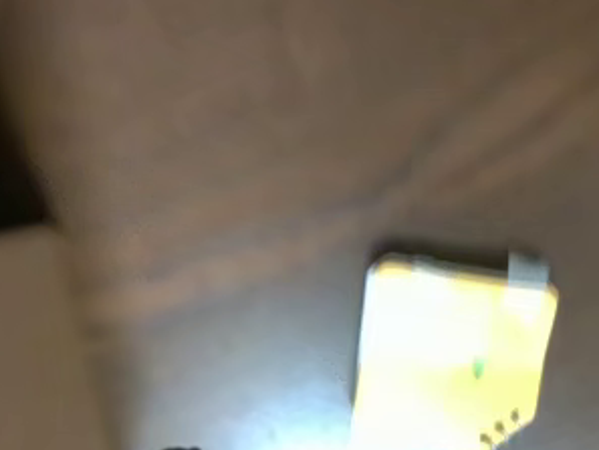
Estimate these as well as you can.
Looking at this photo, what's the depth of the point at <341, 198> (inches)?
about 11.1 in
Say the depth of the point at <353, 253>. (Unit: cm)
about 28.5 cm
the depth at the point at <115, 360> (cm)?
about 30.0 cm
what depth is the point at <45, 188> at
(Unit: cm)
about 29.4 cm
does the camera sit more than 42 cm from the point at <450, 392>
no
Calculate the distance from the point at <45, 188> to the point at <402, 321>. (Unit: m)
about 0.159 m
